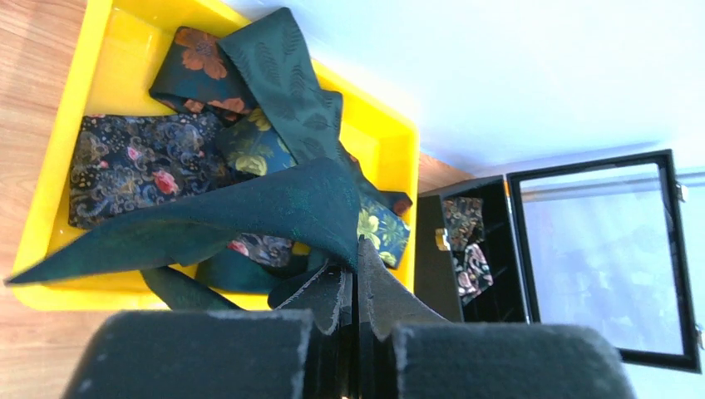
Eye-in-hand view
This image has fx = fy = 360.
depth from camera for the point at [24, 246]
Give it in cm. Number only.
20.1
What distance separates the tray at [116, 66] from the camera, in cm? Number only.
28.8
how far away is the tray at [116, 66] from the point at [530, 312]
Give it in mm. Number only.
738
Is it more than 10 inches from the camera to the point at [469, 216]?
Yes.
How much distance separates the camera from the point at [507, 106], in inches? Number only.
17.4
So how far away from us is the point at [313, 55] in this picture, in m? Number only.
0.356
